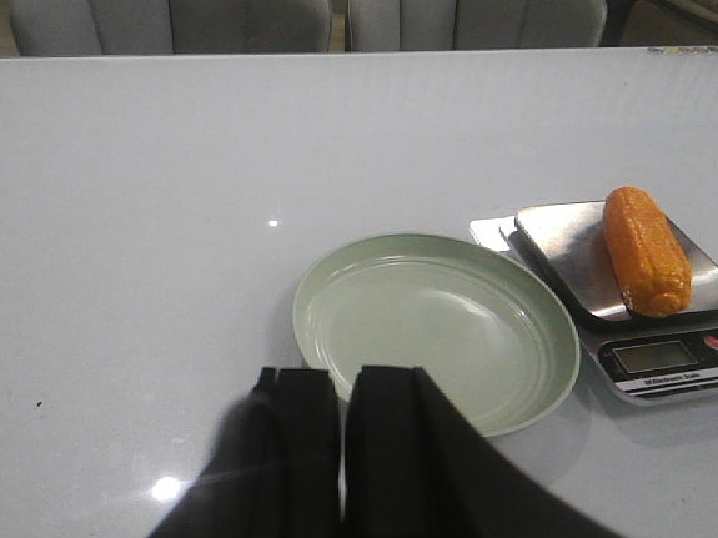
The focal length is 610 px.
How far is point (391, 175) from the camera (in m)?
0.623
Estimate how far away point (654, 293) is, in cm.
40.9
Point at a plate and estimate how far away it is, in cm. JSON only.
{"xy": [440, 303], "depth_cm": 46.8}
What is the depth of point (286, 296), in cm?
46.9
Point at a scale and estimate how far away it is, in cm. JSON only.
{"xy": [682, 356], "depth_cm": 42.3}
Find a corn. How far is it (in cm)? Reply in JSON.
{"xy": [648, 259], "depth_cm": 41.7}
